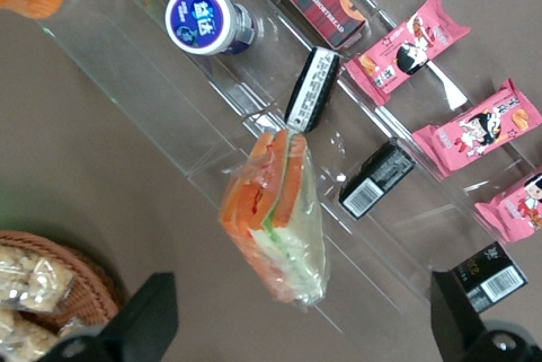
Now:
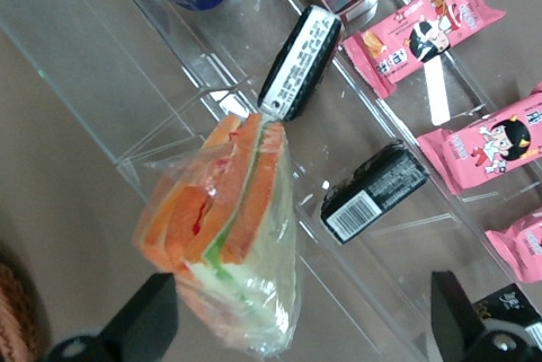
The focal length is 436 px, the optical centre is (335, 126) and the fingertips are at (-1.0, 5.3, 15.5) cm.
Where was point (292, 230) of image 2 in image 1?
[318, 211]
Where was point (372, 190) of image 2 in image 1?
[374, 177]
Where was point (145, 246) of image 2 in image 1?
[224, 223]
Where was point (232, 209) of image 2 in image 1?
[276, 195]
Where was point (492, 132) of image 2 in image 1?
[470, 124]
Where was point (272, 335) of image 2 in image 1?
[311, 285]
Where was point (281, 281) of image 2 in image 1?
[313, 246]
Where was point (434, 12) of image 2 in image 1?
[413, 35]
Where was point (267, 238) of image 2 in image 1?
[301, 212]
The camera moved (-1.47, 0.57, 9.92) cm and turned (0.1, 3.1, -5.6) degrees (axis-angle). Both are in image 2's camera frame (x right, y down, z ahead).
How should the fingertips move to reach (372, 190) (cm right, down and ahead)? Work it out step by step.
Match in image 1: (374, 177)
Lens distortion: small
Without the rotation = (374, 177) rotated by (-0.1, -3.1, 5.6) degrees = (345, 180)
Shift in x = 345 - 372 = -27 px
Pixels from centre = 345 - 335 = 10 px
Depth = (focal length * move right - pixels from centre * move ahead) / shift = (436 * (-1.47) - 10 * 9.92) / (-27) = (-640.92 - 99.2) / (-27) = -740.12 / (-27) = 27.4 cm
Right of the camera = (x - centre x) * depth / focal length = (372 - 335) * 27.4 / 436 = 2.3 cm
Down from the camera = (y - centre y) * depth / focal length = (190 - 126) * 27.4 / 436 = 4.0 cm
Offset = (right, down, depth) - fingertips = (2.3, 4.0, 27.4) - (-1.0, 5.3, 15.5) = (3.3, -1.3, 11.9) cm
Between the fingers? no
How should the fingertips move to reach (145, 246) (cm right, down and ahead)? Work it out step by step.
Match in image 1: (224, 223)
Lens distortion: small
Without the rotation = (224, 223) rotated by (-0.1, -3.1, 5.6) degrees = (189, 213)
Shift in x = 189 - 145 = 44 px
Pixels from centre = 189 - 335 = -146 px
Depth = (focal length * move right - pixels from centre * move ahead) / shift = (436 * (-1.47) - (-146) * 9.92) / 44 = (-640.92 - (-1448.32)) / 44 = 807.4 / 44 = 18.3 cm
Right of the camera = (x - centre x) * depth / focal length = (145 - 335) * 18.3 / 436 = -8.0 cm
Down from the camera = (y - centre y) * depth / focal length = (246 - 126) * 18.3 / 436 = 5.0 cm
Offset = (right, down, depth) - fingertips = (-8.0, 5.0, 18.3) - (-1.0, 5.3, 15.5) = (-7.0, -0.3, 2.8) cm
Between the fingers? no
